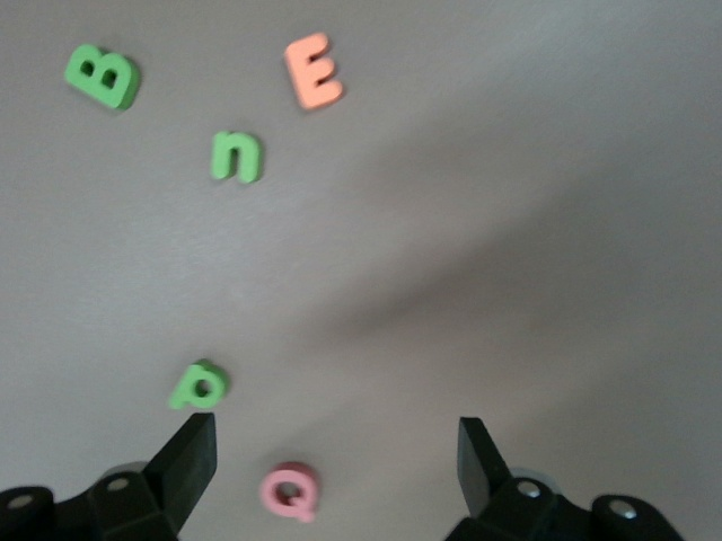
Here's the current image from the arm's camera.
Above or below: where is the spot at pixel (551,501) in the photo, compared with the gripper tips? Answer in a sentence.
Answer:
The spot at pixel (551,501) appears below the gripper tips in the photo.
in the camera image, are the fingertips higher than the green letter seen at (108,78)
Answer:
No.
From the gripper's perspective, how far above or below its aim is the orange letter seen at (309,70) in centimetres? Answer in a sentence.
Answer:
For the arm to point straight at the orange letter seen at (309,70), its up/down shift in the gripper's own frame is 15.9cm up.
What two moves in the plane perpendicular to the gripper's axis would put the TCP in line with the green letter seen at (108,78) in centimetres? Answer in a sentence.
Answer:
Relative to where the gripper currently aims, the green letter seen at (108,78) lies 12.2cm to the left and 15.8cm up.
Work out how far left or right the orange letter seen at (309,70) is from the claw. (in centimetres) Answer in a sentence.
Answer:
Lining my fingers up with the orange letter seen at (309,70) takes a sideways move of 1.7cm to the left.
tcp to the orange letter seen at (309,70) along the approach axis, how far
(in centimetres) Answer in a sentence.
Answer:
The along-axis distance from the fingertips to the orange letter seen at (309,70) works out to 6.7cm.
